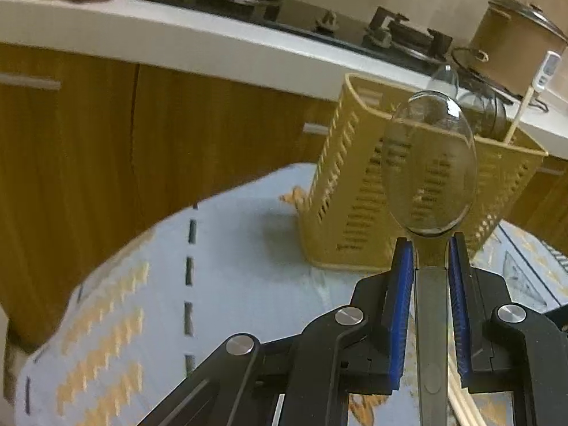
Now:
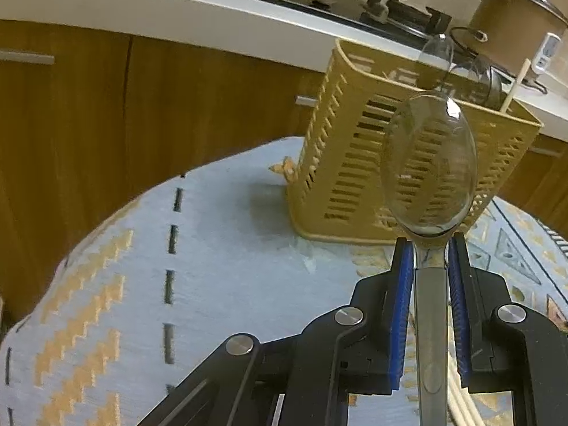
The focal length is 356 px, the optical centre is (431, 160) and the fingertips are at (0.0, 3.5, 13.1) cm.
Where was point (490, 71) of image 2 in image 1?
[493, 97]
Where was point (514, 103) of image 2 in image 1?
[518, 131]
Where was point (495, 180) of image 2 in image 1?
[501, 206]
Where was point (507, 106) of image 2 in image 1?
[511, 135]
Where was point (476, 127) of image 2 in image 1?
[482, 157]
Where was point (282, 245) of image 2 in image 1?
[296, 275]
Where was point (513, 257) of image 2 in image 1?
[519, 280]
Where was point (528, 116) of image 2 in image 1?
[533, 144]
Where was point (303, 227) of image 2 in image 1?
[315, 258]
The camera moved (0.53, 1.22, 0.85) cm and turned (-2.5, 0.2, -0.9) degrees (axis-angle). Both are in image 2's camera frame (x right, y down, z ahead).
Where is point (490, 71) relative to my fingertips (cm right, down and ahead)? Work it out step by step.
Same point in image 1: (493, 97)
Lens distortion: too large to triangulate
Depth ≈ 33.2 cm
Right of the camera ≈ 5.6 cm
Down from the camera ≈ -8.6 cm
From the fingertips = (right, down, depth) − fingertips = (5.6, -8.6, 33.2) − (0.0, 3.5, 13.1) = (5.6, -12.1, 20.1) cm
Between the fingers? no
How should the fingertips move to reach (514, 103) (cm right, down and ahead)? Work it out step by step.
Same point in image 1: (518, 131)
Lens distortion: small
With the camera's turn undone = (518, 131) rotated by (2.5, -0.2, 0.9) degrees = (518, 117)
Parallax in y = 117 − 103 = 14 px
Pixels from centre = 117 − 160 = -43 px
Depth = (focal length × move down − pixels from centre × move ahead) ÷ parallax = (356 × 1.22 − (-43) × 0.85) ÷ 14 = (434.32 − (-36.55)) ÷ 14 = 470.87 ÷ 14 = 33.6 cm
Right of the camera ≈ 8.0 cm
Down from the camera ≈ -5.6 cm
From the fingertips = (right, down, depth) − fingertips = (8.0, -5.6, 33.6) − (0.0, 3.5, 13.1) = (8.0, -9.1, 20.5) cm
Between the fingers? no
